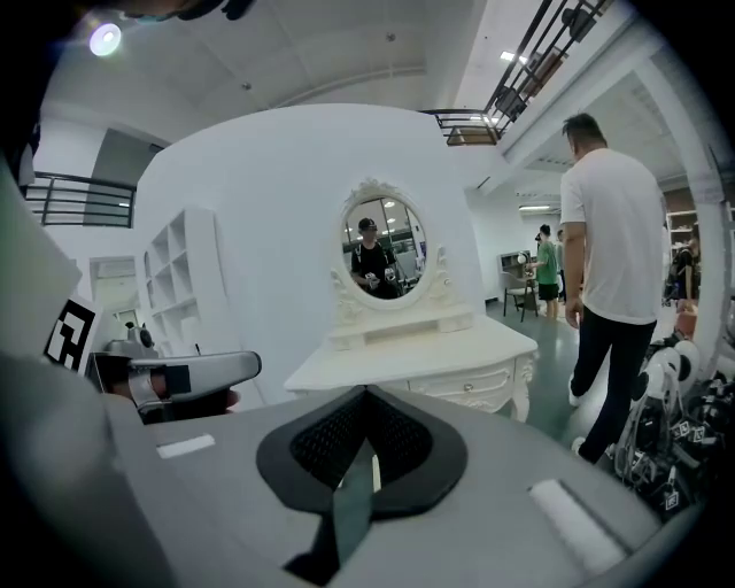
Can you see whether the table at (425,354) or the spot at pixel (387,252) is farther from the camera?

The farther one is the spot at pixel (387,252).

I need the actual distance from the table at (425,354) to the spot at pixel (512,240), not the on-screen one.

About 4.00 metres, straight-line.

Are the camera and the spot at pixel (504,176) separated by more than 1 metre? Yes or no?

Yes

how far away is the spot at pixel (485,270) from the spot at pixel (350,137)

I get 3.44 metres.

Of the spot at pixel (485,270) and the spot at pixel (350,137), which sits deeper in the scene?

I think the spot at pixel (485,270).

